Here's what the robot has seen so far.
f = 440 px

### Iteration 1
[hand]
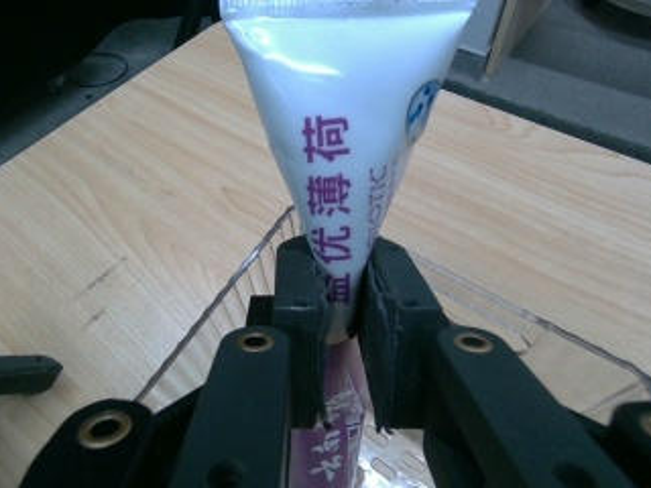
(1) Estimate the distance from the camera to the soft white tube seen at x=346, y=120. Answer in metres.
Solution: 0.071
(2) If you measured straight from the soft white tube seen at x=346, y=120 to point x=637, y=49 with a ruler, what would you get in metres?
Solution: 1.714
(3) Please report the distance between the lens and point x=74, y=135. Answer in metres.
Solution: 0.340

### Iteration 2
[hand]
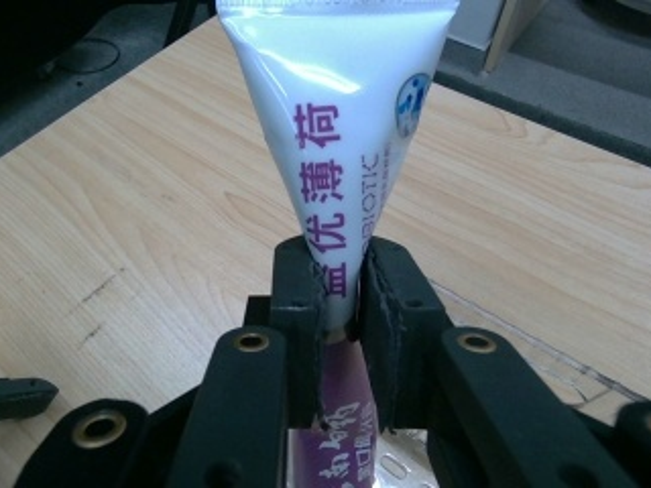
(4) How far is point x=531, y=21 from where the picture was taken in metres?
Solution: 1.457

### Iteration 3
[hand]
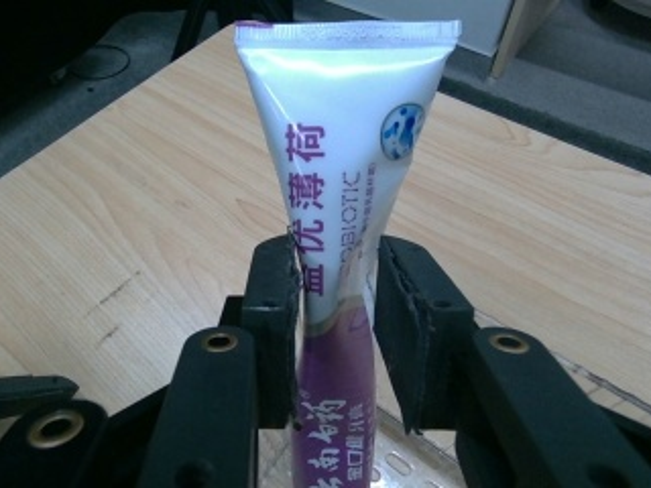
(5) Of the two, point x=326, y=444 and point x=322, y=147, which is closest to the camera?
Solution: point x=322, y=147
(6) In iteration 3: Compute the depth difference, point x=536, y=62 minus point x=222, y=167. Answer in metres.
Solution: 1.048
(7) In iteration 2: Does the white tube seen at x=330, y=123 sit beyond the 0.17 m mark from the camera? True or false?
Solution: False
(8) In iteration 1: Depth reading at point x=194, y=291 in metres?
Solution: 0.257
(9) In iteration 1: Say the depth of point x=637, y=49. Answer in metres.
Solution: 1.388
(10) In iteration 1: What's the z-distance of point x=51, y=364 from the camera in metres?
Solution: 0.214
